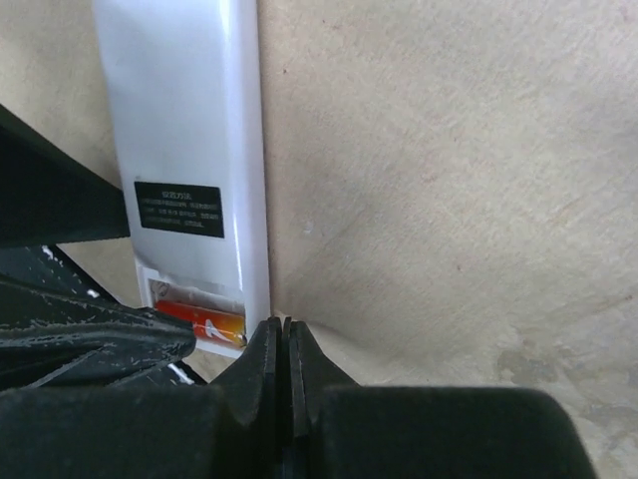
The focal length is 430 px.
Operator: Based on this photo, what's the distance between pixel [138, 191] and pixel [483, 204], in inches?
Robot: Approximately 4.4 in
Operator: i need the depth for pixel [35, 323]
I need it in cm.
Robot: Approximately 8.7 cm
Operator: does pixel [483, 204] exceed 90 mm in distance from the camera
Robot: Yep
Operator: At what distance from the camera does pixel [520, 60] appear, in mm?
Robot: Approximately 107 mm
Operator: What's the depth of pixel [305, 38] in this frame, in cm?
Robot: Approximately 12.6 cm
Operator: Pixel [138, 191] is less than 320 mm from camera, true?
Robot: Yep
